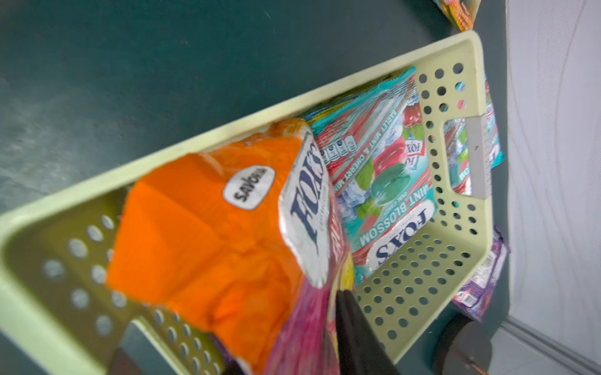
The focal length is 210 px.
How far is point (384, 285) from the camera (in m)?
0.249
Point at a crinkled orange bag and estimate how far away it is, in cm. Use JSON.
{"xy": [232, 247], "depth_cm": 6.1}
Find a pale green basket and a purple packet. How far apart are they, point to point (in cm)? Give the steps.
Pale green basket: pixel (65, 319), depth ≈ 8.7 cm
Purple packet: pixel (472, 297), depth ≈ 36.4 cm
Offset across the image ≈ 40.9 cm
Depth offset = 36.4 − 8.7 = 27.7 cm
Total distance = √(offset across the image² + depth offset²) = √(40.9² + 27.7²) = 49.4 cm
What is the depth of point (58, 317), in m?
0.085
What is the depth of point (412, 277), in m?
0.249
